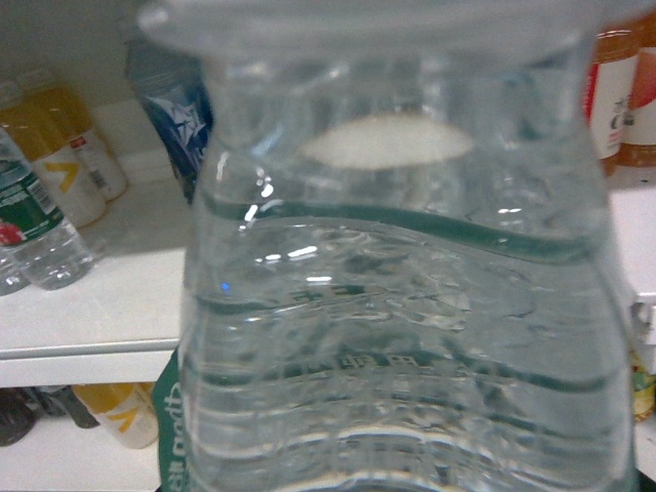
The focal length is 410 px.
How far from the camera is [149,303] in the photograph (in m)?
0.39

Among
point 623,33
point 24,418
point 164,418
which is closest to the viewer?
point 164,418

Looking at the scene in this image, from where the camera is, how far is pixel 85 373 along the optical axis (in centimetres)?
36.2

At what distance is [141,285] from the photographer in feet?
1.37

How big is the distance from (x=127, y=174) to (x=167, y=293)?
32.3 centimetres

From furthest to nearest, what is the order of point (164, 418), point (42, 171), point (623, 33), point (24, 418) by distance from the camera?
point (24, 418) → point (42, 171) → point (623, 33) → point (164, 418)

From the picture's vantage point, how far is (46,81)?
0.53 meters

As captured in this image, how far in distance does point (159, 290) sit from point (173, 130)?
17.8 centimetres

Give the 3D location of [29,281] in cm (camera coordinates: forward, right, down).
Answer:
(44.7, -33.5, 2.7)

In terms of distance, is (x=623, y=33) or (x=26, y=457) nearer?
(x=623, y=33)

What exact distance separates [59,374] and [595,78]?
51.7 centimetres

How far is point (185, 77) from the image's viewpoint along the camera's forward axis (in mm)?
428

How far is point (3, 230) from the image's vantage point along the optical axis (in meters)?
0.39

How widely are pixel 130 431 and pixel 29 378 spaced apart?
0.23m

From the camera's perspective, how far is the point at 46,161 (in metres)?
0.49

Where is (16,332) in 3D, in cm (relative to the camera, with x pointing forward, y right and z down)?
(39.9, -31.1, 7.5)

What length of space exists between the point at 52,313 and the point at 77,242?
79mm

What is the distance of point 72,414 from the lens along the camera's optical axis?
0.64 m

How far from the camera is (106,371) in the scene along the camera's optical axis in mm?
356

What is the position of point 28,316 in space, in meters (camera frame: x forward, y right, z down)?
(0.417, -0.314, 0.061)

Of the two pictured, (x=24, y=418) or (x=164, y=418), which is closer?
(x=164, y=418)

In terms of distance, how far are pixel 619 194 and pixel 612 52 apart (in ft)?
0.38

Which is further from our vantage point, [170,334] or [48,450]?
[48,450]
